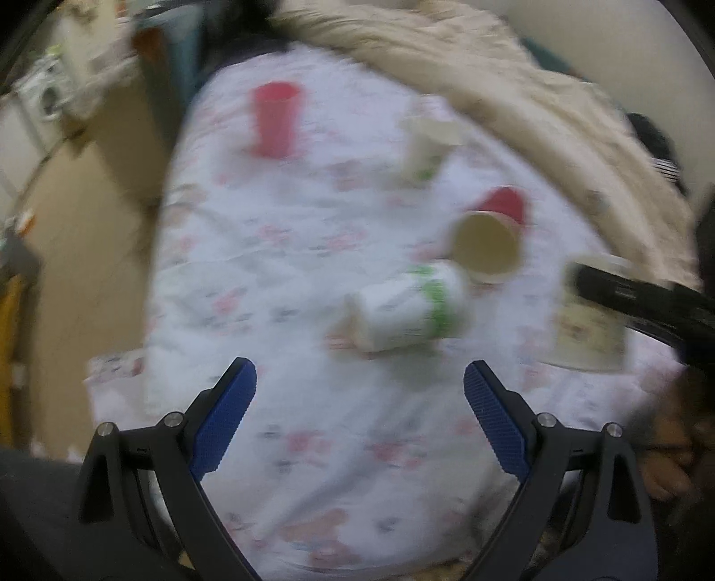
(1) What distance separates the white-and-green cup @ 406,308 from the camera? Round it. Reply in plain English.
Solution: 20 centimetres or so.
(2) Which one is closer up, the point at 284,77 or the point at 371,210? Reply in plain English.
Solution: Pretty sure it's the point at 371,210.
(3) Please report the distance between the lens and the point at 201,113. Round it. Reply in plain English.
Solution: Roughly 32 centimetres from the viewpoint.
